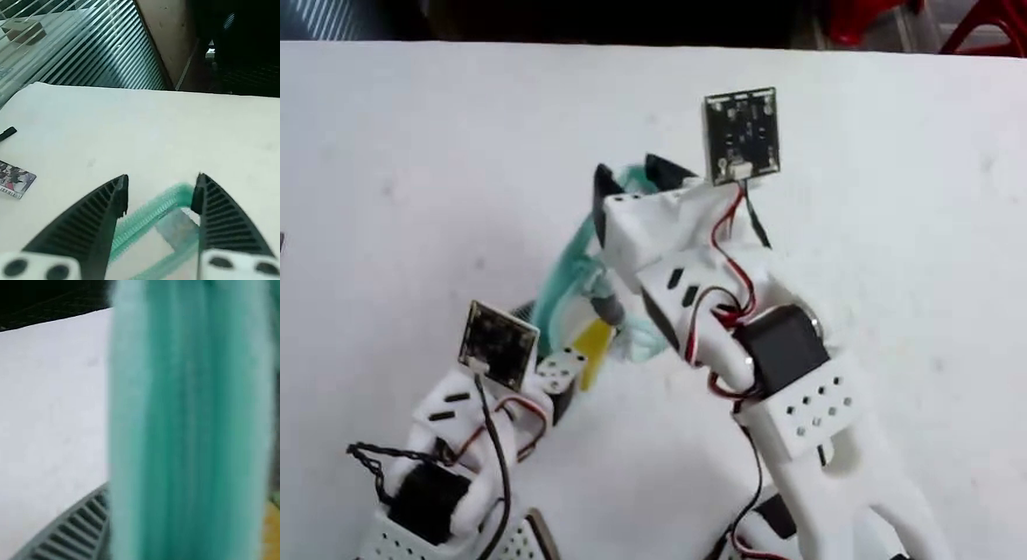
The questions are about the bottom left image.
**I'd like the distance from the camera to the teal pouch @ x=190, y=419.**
0.116 metres

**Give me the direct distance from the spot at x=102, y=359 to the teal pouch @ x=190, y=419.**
0.328 metres

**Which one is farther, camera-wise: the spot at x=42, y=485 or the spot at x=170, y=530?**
The spot at x=42, y=485

